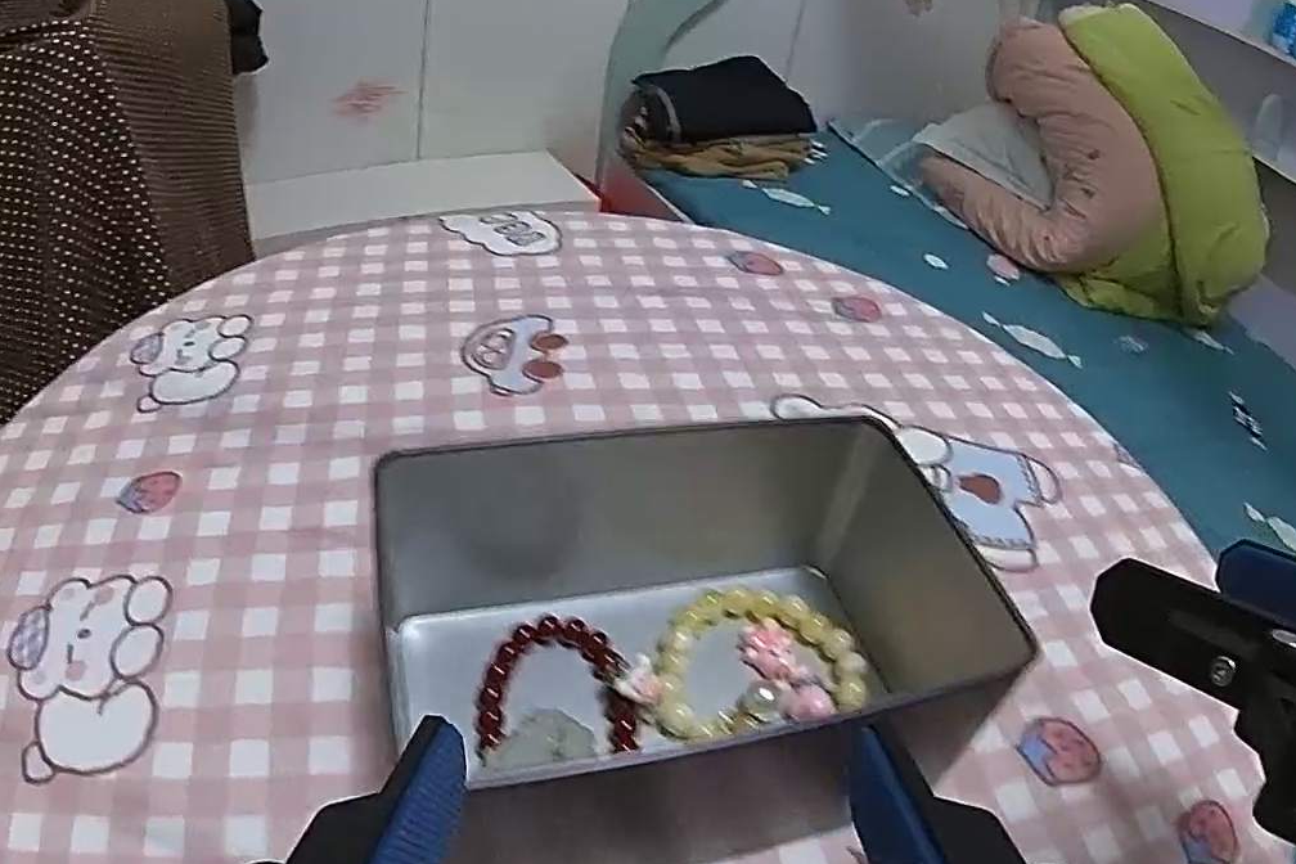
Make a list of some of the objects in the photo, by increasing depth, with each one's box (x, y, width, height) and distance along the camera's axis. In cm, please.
- dark red beaded bracelet: [476, 615, 163, 138]; 22.7 cm
- yellow beaded bracelet: [616, 586, 253, 156]; 23.8 cm
- black folded clothing: [626, 55, 190, 89]; 129.6 cm
- brown folded clothing: [624, 131, 189, 49]; 135.3 cm

